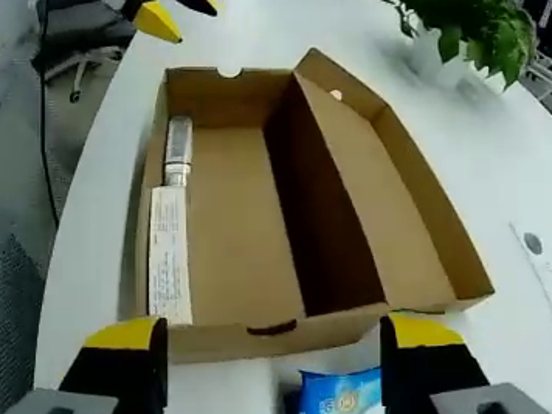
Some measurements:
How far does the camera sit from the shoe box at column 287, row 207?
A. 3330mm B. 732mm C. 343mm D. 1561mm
C
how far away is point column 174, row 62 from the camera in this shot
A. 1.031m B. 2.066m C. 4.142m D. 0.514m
D
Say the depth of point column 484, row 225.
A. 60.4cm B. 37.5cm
B
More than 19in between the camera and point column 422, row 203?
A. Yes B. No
B
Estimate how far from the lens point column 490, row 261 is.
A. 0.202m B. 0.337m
B
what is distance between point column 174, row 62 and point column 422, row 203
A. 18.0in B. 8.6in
A
